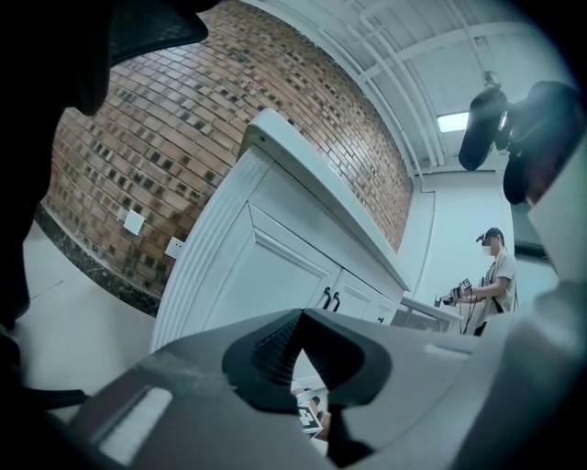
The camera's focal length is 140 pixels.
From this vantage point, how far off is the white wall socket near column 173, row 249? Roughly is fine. approximately 499 mm
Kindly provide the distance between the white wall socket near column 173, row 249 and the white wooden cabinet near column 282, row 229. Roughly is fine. approximately 580 mm
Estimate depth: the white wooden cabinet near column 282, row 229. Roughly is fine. approximately 256 mm
